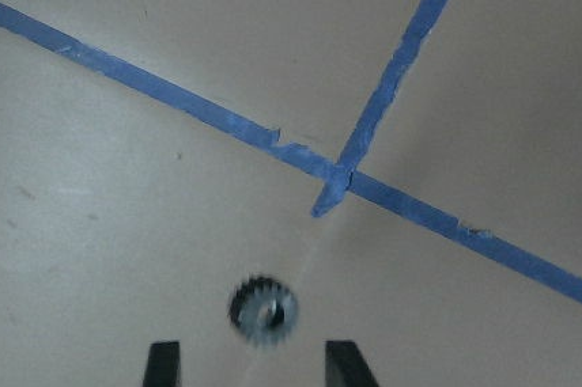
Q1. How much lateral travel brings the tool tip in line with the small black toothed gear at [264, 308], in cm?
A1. right by 1.6 cm

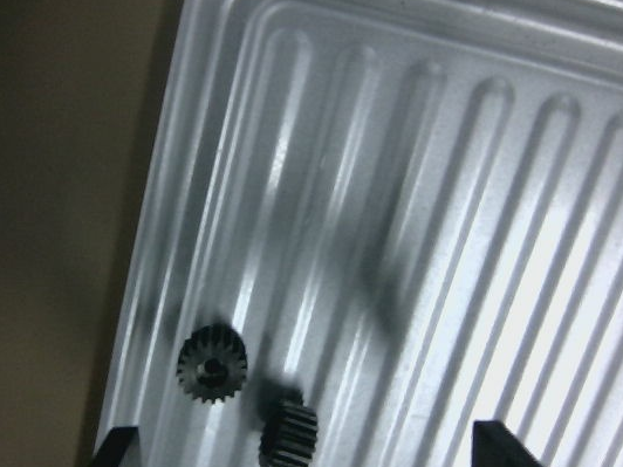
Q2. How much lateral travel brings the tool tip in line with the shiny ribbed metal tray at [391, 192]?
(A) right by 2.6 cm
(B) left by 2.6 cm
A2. (A)

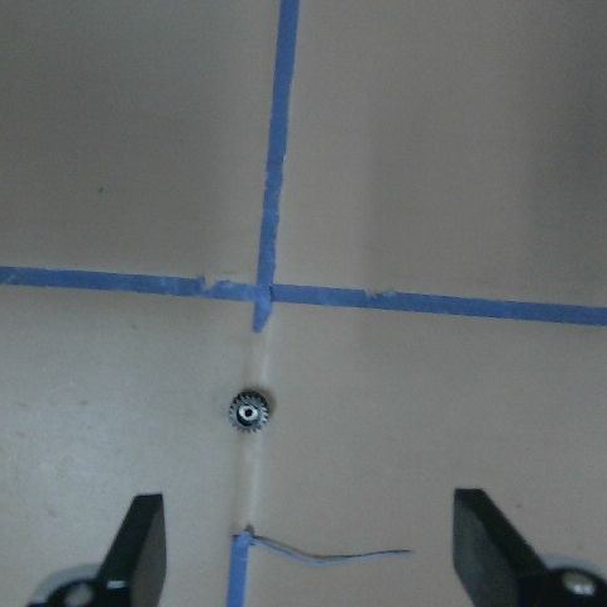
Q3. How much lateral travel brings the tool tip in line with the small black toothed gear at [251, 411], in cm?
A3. left by 1.9 cm

